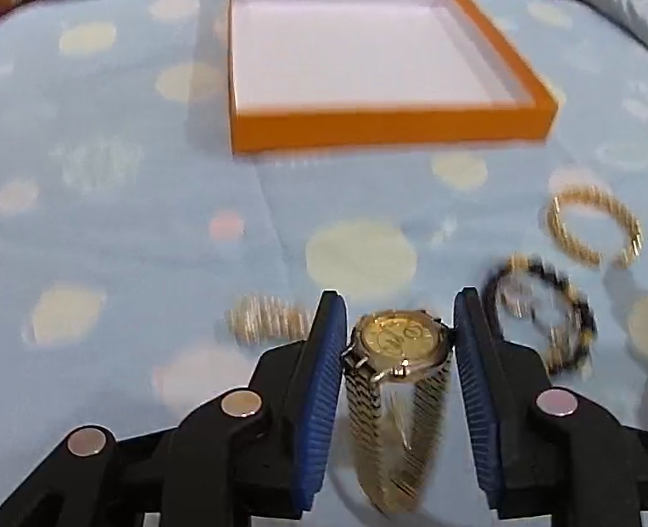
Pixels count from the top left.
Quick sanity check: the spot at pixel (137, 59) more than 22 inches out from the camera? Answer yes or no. No
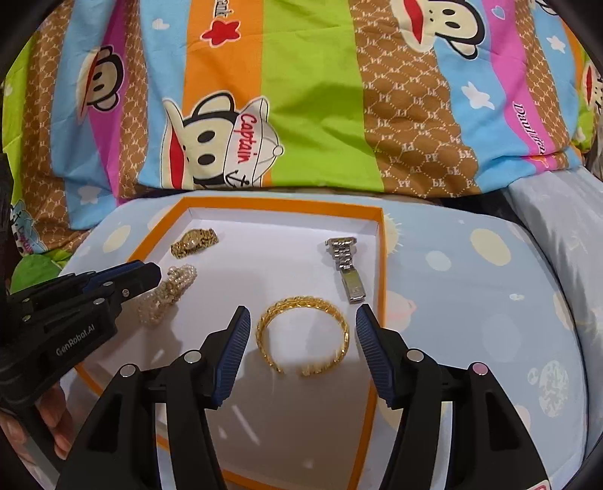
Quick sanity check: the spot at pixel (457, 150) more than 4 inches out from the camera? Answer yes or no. Yes
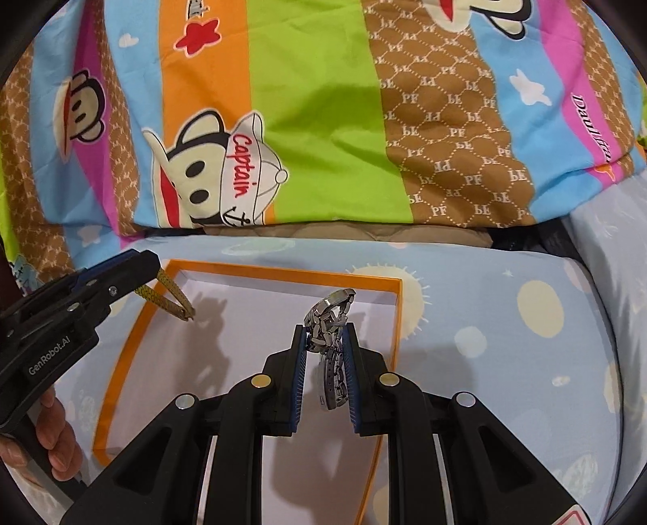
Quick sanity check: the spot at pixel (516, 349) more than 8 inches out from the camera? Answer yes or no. No
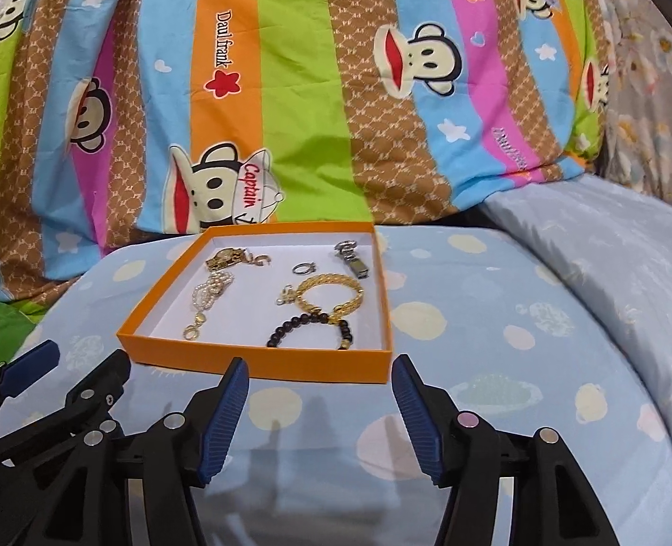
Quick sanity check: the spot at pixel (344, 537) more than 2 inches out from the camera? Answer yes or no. Yes
